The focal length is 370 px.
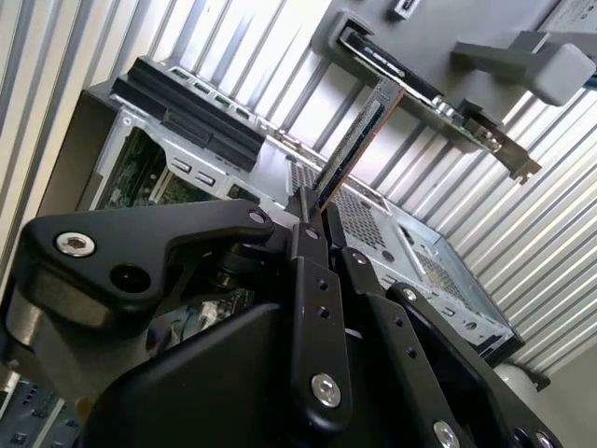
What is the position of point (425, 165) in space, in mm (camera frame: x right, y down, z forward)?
(139, -62, 399)

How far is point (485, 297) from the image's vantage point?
0.341 meters

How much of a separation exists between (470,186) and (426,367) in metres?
0.379

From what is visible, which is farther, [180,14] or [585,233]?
[585,233]

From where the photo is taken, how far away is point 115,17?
31.7 cm

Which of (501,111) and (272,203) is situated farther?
(501,111)

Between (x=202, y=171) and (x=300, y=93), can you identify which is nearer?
(x=202, y=171)

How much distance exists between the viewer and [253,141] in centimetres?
23.8

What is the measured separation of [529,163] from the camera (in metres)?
0.271

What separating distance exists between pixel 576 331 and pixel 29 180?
731mm

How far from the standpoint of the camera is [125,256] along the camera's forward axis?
0.231 ft

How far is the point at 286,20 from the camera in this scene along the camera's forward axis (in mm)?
324

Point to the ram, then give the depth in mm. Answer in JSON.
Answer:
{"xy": [359, 140], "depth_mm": 137}

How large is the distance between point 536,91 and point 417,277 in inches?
5.64

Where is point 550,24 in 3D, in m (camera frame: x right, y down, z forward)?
(0.219, -0.172, 0.317)

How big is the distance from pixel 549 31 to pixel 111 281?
15.56 inches

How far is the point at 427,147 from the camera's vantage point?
1.276ft

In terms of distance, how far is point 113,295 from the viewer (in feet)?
0.202
